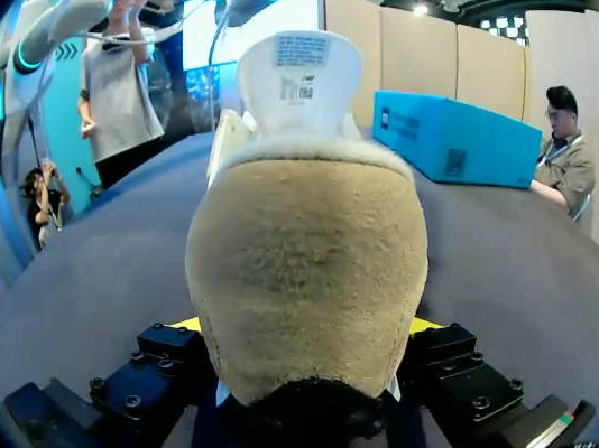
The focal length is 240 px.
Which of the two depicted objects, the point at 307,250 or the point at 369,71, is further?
the point at 369,71

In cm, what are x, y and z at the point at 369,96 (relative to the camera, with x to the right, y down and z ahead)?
(63.4, -117.4, 188.2)

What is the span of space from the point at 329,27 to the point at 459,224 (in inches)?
75.80

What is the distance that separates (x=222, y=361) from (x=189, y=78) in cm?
225.5

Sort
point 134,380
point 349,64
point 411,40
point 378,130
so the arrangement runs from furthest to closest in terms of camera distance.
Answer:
1. point 411,40
2. point 378,130
3. point 349,64
4. point 134,380

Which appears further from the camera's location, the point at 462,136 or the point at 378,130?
the point at 378,130

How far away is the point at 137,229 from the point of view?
24.6cm

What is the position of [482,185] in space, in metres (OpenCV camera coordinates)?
(0.339, -0.074, 0.338)

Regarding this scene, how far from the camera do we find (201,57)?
137.5 centimetres

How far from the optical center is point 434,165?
334 mm

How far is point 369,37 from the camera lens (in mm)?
1558

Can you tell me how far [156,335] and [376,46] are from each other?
2.41m

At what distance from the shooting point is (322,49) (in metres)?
0.12

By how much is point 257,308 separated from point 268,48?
0.14 metres

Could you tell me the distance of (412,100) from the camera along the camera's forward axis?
373mm

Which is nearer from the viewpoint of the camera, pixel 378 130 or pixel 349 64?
pixel 349 64

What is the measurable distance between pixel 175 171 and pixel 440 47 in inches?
99.41

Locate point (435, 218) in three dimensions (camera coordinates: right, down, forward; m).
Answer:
(0.159, -0.006, 0.244)

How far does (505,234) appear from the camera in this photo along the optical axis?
0.21 m

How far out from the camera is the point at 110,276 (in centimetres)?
17.3

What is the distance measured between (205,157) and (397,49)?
2.19 m

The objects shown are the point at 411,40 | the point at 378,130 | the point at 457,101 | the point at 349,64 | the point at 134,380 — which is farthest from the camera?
the point at 411,40

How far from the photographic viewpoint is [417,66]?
5.518ft
